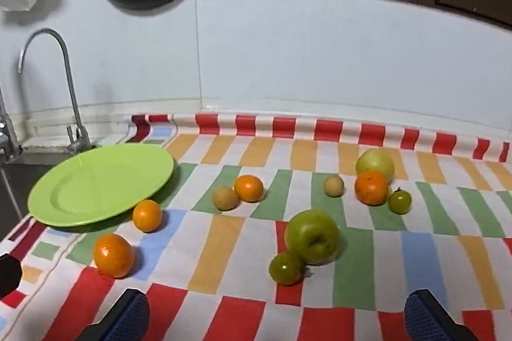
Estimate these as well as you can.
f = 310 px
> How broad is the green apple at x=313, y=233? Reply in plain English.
Around 5.0 centimetres, I'd say.
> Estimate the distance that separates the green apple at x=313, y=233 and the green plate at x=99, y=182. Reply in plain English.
About 31.4 centimetres, straight-line.
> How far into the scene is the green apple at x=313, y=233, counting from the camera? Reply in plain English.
26.4 centimetres, roughly.
